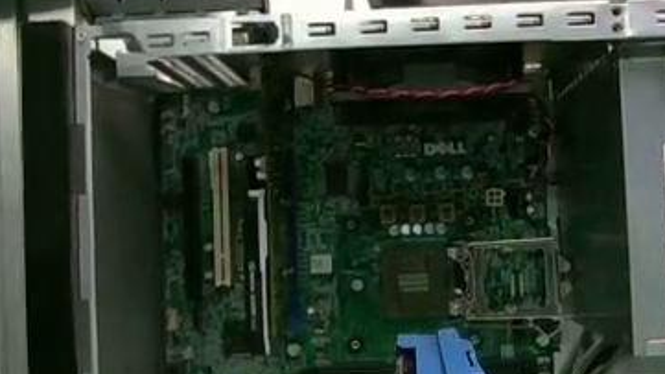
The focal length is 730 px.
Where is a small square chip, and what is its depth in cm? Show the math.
Pixel: (415, 271)
Edge pixels: (417, 245), (417, 317)
Size in pixels = 317 − 245 = 72 px
Real size ≈ 4.5 cm
Distance = focal length × real size ÷ size in pixels = 730 × 4.5 ÷ 72 = 45.6 cm
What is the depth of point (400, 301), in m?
0.454
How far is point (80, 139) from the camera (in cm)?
31.1
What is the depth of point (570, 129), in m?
0.425
